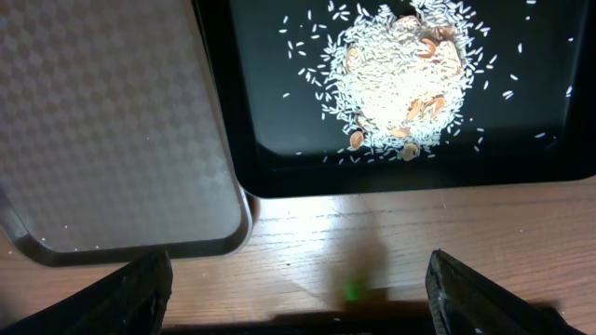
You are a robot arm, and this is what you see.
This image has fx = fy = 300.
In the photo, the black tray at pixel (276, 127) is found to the left of the gripper.
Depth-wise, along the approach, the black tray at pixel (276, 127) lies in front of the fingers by 0.184 meters.
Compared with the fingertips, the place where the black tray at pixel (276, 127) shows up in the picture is higher.
